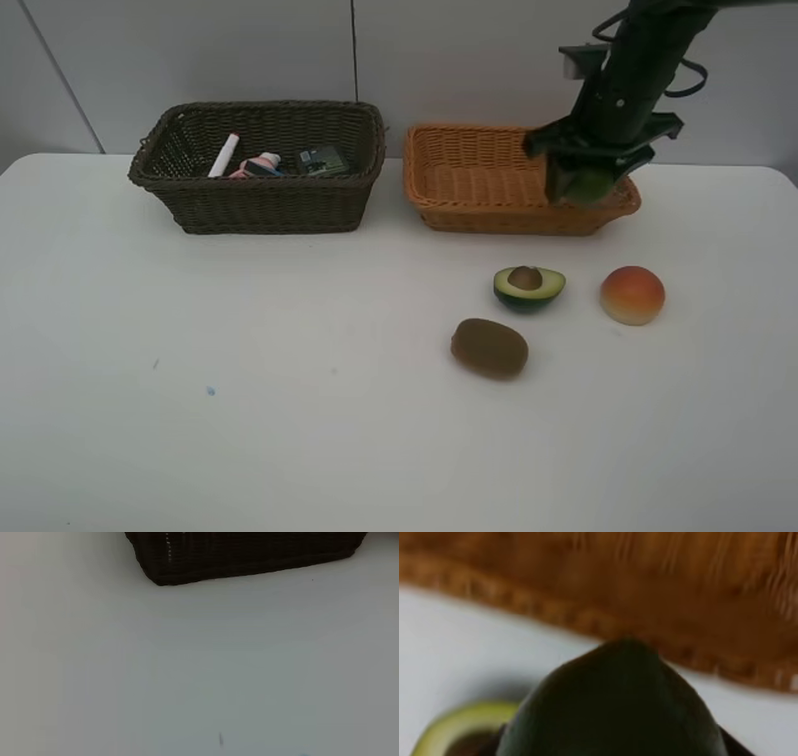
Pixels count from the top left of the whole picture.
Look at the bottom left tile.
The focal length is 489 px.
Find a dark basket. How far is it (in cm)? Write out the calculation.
Pixel: (246, 547)
Opposite edges: (130, 542), (361, 542)
Size in the image = 361 - 130 = 231 px
Actual size: about 24.9 cm
Distance from the camera = focal length * actual size / size in the image = 489 * 24.9 / 231 = 52.7 cm
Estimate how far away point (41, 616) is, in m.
0.51
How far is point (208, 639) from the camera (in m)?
0.50
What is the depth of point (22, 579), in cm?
54.5
